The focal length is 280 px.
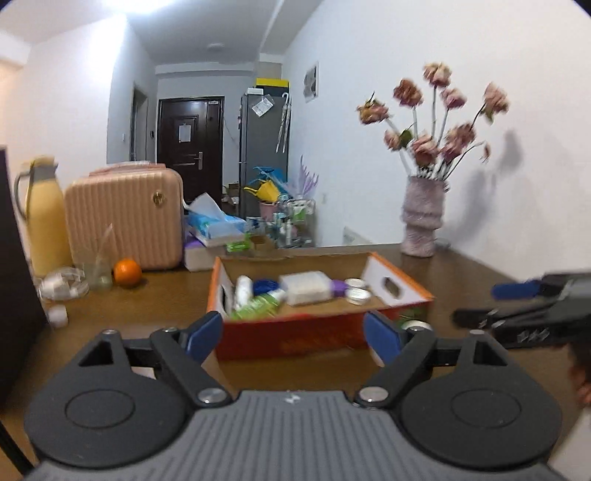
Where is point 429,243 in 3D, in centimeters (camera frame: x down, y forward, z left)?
(-1.1, 77.9, -41.4)

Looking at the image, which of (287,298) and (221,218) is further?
(221,218)

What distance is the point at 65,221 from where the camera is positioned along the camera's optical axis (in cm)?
53.6

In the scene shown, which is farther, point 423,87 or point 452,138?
point 423,87

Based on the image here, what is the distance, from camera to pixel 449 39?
2.328ft

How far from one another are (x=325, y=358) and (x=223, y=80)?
5027 mm

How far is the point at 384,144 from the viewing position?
1309mm

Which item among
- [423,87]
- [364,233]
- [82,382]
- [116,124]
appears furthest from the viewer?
[116,124]

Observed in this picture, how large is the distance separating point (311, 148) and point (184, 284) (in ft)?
6.89

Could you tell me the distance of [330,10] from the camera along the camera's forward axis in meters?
1.65

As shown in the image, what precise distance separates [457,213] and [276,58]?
3.57 m

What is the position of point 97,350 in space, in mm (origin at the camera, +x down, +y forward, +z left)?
(37, 75, 71)

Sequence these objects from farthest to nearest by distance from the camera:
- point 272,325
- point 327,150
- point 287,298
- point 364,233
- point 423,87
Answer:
point 327,150 → point 364,233 → point 423,87 → point 287,298 → point 272,325

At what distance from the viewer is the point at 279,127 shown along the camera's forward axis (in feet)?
9.96

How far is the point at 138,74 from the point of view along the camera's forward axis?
273.6 cm

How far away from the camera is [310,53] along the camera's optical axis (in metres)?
2.21

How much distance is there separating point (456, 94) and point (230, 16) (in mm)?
3097

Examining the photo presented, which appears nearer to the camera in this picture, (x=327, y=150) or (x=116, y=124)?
(x=327, y=150)

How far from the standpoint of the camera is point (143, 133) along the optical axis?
3504 mm

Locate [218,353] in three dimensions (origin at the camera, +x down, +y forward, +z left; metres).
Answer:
(0.141, 0.339, 0.100)

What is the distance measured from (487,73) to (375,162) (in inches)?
33.00

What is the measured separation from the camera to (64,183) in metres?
2.06

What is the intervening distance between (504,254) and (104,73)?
3353 millimetres
